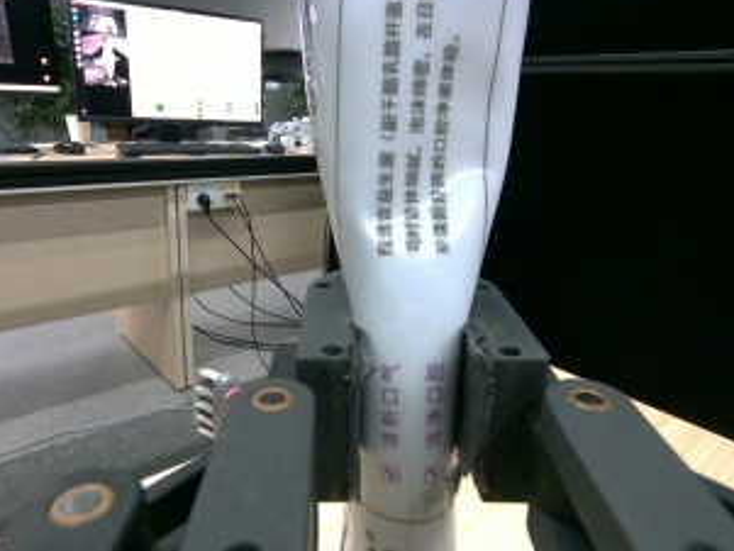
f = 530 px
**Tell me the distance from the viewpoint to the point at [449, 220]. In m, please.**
That's 0.080 m.

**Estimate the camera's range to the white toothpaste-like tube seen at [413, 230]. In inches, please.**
It's 3.1 in away.

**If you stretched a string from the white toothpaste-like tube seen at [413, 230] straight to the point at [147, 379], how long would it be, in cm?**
roughly 192.8 cm

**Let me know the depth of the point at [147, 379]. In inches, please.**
The depth is 71.2 in.

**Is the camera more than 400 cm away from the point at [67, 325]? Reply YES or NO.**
NO

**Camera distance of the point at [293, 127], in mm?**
Around 2063 mm.

